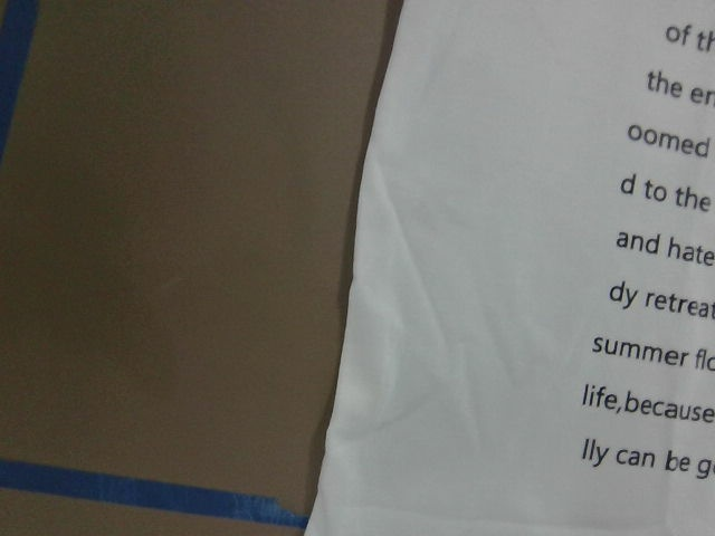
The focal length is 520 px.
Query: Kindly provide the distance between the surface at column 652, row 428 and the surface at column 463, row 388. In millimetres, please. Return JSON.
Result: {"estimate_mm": 85}
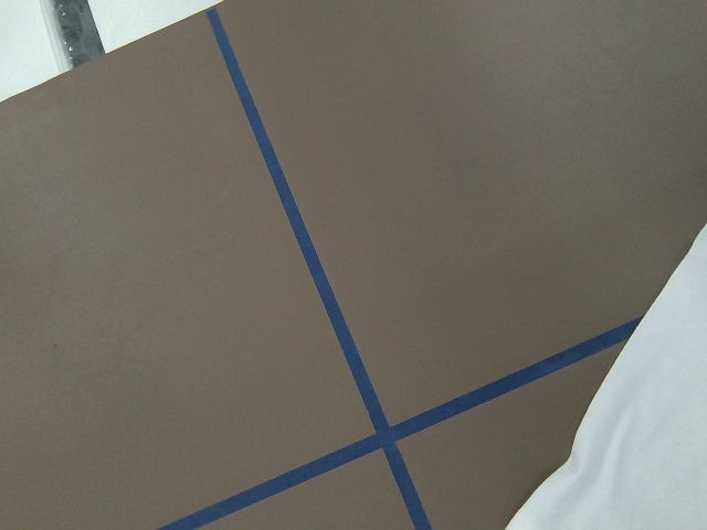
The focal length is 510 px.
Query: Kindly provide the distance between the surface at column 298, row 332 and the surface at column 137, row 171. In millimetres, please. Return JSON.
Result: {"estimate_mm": 196}
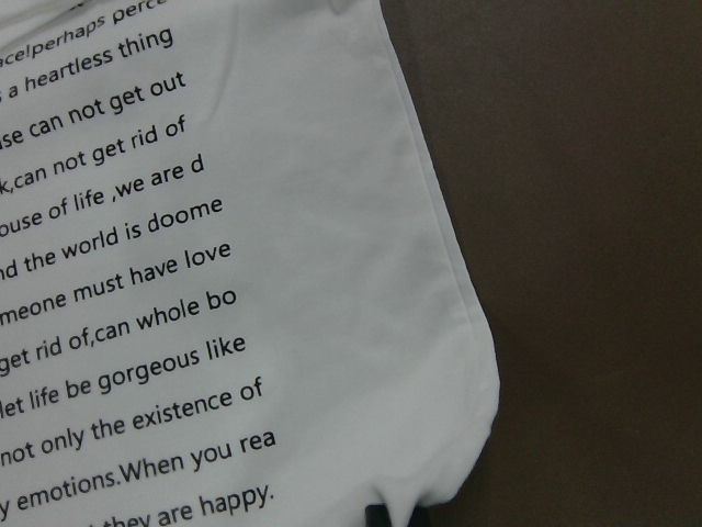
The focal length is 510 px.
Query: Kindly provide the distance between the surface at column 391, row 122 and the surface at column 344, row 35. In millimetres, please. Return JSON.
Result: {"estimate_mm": 50}
